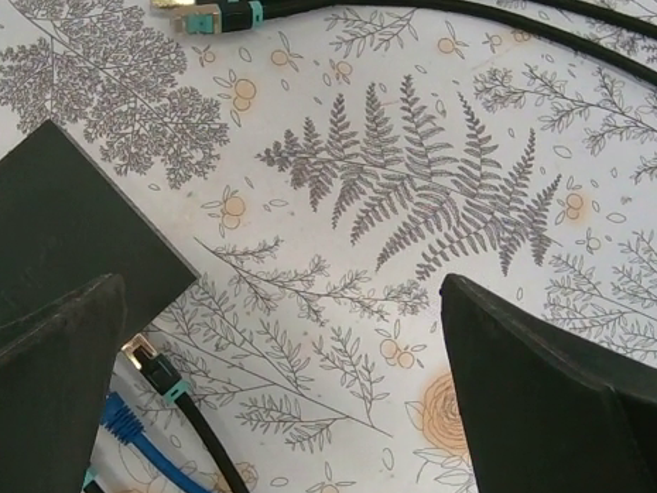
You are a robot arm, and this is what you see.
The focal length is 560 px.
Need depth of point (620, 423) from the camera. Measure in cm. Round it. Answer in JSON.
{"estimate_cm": 7}
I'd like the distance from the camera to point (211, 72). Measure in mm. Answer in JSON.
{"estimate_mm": 274}
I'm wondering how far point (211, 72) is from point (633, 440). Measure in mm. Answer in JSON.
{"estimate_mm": 251}
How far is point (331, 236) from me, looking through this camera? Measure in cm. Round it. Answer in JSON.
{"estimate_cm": 28}
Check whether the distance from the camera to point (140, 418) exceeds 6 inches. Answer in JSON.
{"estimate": true}
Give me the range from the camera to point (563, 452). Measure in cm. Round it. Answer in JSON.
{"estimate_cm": 9}
